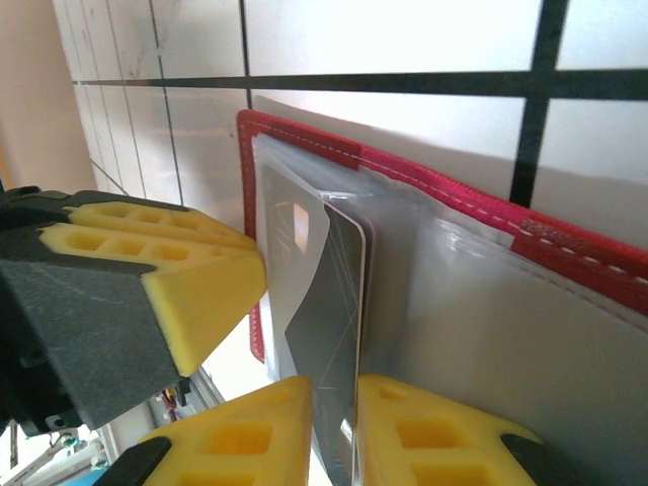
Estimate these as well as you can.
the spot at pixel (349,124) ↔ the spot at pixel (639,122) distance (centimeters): 6.0
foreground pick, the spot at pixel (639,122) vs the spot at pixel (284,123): spot at pixel (639,122)
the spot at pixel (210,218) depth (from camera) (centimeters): 14.7
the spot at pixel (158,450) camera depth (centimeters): 6.0
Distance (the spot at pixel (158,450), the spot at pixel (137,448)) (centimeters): 0.4
